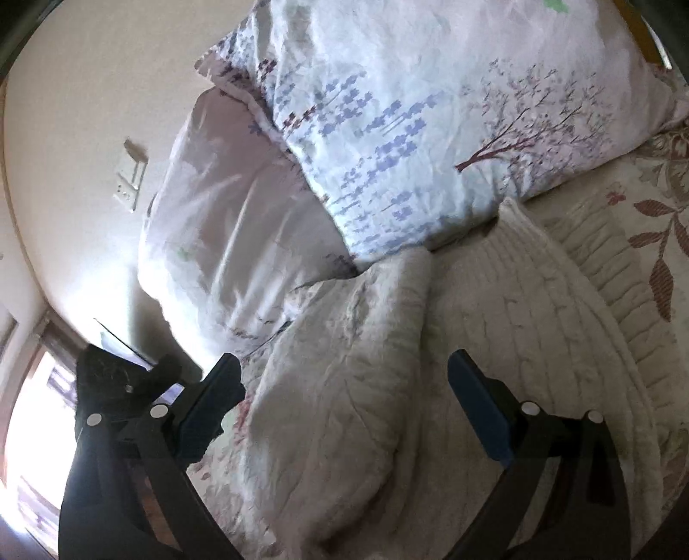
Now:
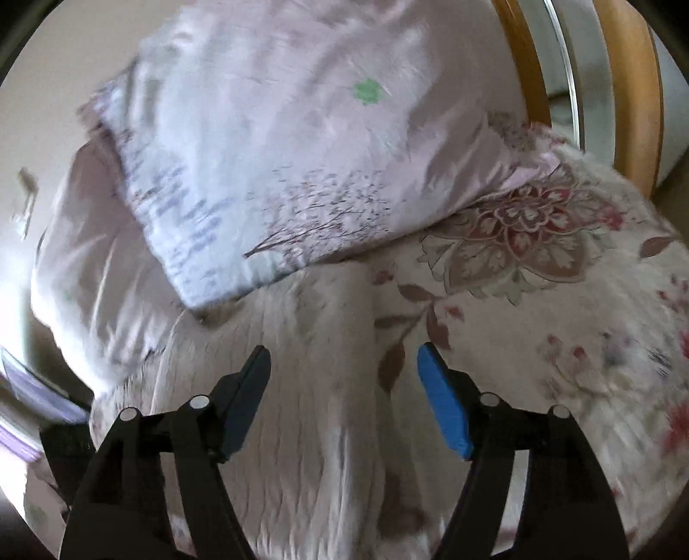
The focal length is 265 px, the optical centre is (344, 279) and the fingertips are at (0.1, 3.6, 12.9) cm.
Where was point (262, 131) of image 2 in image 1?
[463, 29]
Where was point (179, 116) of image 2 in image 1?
[345, 27]
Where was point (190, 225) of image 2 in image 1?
[375, 137]
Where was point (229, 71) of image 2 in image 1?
out of view
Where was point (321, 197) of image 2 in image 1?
[549, 93]
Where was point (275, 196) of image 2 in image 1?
[497, 90]
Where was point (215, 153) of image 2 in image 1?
[406, 52]
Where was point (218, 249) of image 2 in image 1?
[418, 162]
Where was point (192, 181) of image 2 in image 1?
[375, 85]
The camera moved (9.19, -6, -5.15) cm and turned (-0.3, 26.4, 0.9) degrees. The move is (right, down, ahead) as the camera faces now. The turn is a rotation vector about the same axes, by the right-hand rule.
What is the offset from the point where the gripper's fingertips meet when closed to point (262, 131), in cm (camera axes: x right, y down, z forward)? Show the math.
Match in image 1: (463, 29)
Lens distortion: too large to triangulate
Estimated depth ≈ 18.2 cm
Right of the camera ≈ -6.6 cm
Down from the camera ≈ -11.9 cm
From the fingertips = (right, down, depth) − fingertips = (-6.6, -11.9, 18.2) − (0.1, 3.6, 12.9) = (-6.7, -15.5, 5.3) cm
Is that point where the fingertips would close? no
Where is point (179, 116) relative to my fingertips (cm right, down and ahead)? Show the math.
Match in image 1: (345, 27)
Lens distortion: too large to triangulate
Estimated depth ≈ 18.6 cm
Right of the camera ≈ -16.2 cm
Down from the camera ≈ -16.1 cm
From the fingertips = (right, down, depth) − fingertips = (-16.2, -16.1, 18.6) − (0.1, 3.6, 12.9) = (-16.3, -19.7, 5.7) cm
Is that point where the fingertips would close? no
